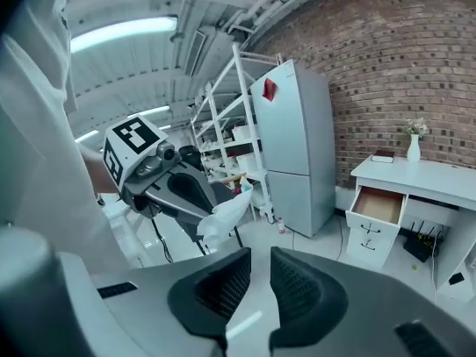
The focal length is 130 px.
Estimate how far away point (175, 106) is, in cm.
385.1
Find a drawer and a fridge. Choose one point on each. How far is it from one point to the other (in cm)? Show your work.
Drawer: at (375, 212), depth ≈ 70.4 cm
Fridge: at (295, 122), depth ≈ 94.4 cm
Difference across the image ≈ 82.4 cm
Depth difference = 94.4 - 70.4 = 24.0 cm
Straight-line distance = sqrt(difference across the image^2 + depth difference^2) = sqrt(82.4^2 + 24.0^2) = 85.8 cm
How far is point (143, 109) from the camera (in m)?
3.25
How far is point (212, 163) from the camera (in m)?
2.90
